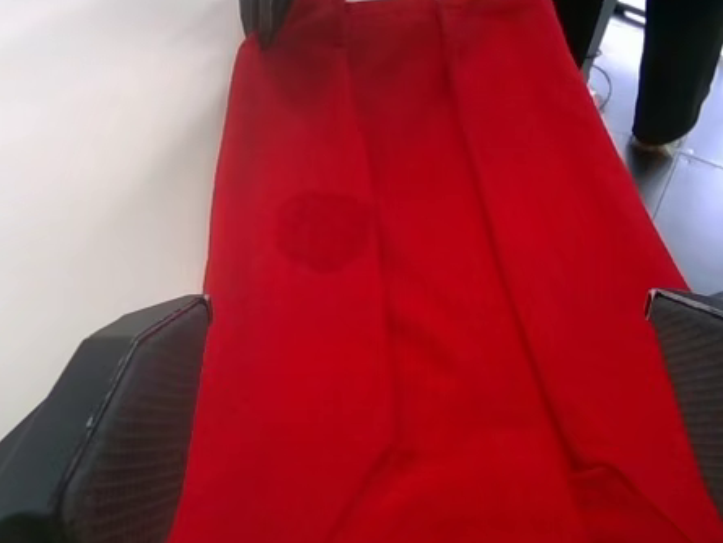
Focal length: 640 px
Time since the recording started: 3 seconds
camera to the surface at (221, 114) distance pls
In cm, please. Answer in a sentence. It's 32.8 centimeters away.
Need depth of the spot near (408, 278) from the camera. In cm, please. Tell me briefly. Estimated at 25.6 centimeters.
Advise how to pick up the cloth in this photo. Pinch it gently at an edge or fold and lift slowly so that it doesn't bunch up or slip.
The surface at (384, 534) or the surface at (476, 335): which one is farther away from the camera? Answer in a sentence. The farther one is the surface at (476, 335).
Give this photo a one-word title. Fabric
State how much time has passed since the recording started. 3 seconds have passed since the recording started.
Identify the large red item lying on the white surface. It is a piece of red fabric, possibly a garment, with long folds or seams running along it.
